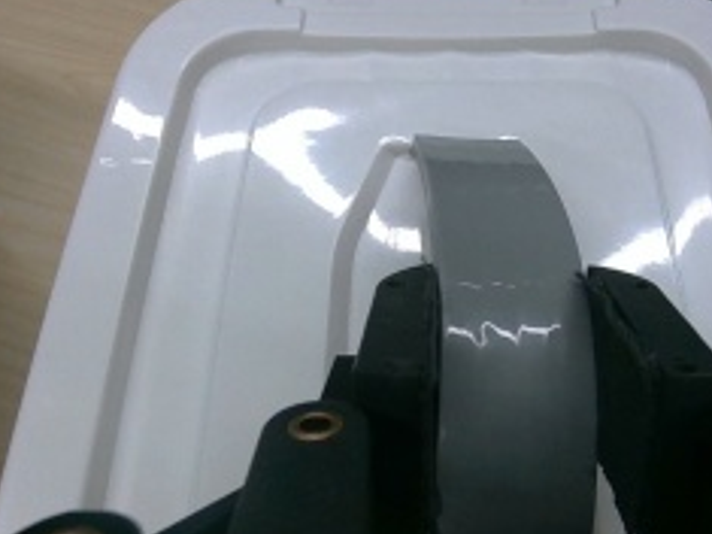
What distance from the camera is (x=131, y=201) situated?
6.36 inches

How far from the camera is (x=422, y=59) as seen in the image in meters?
0.176

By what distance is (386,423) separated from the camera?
0.070 metres

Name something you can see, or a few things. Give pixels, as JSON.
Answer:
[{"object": "grey handle", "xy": [510, 307]}]

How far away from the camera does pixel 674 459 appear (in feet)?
0.217

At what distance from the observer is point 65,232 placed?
28.4 cm

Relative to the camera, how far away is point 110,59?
33.0 centimetres

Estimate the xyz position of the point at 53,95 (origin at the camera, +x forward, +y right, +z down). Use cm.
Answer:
(32.0, -13.5, -7.7)

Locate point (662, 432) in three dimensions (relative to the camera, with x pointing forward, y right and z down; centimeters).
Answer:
(6.5, 3.2, 1.7)

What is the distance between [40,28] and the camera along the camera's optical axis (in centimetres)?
34.1

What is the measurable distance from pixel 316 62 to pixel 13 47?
0.723 ft

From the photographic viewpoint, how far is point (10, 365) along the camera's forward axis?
258 millimetres
